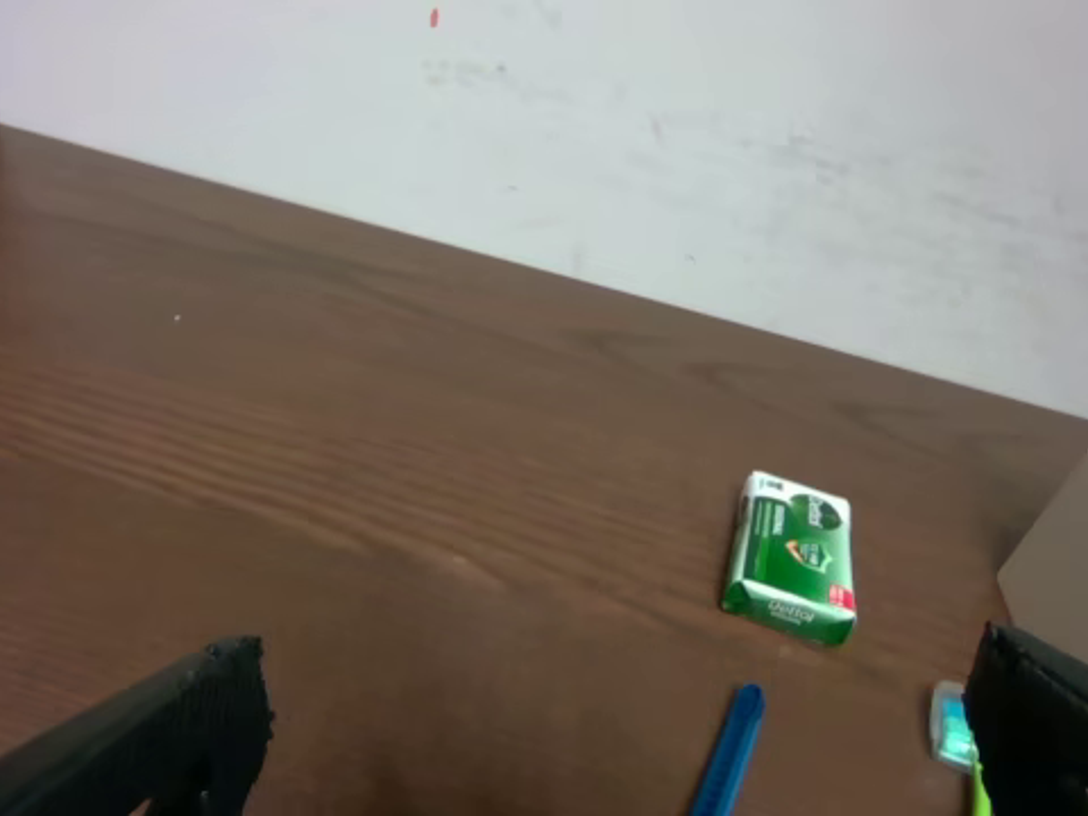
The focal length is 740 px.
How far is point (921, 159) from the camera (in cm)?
53.9
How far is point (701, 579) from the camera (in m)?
0.36
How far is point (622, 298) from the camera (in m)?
0.61
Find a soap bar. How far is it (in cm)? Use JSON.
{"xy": [787, 581], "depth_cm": 33.1}
